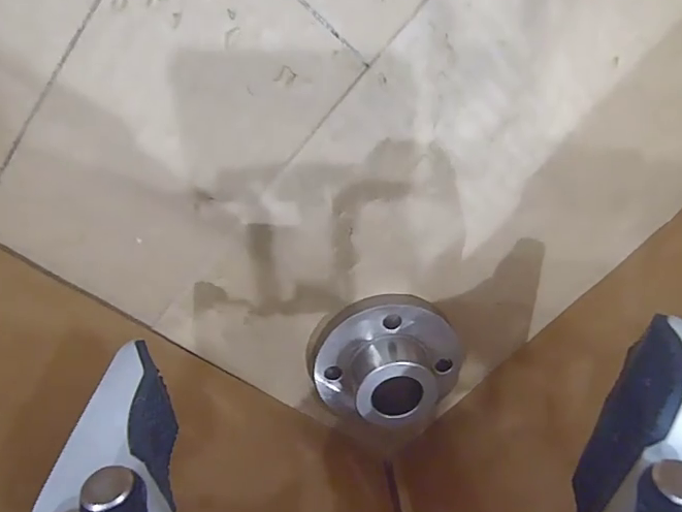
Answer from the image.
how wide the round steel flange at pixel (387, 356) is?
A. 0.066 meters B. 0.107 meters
A
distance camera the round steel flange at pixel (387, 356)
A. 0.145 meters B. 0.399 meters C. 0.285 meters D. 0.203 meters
D
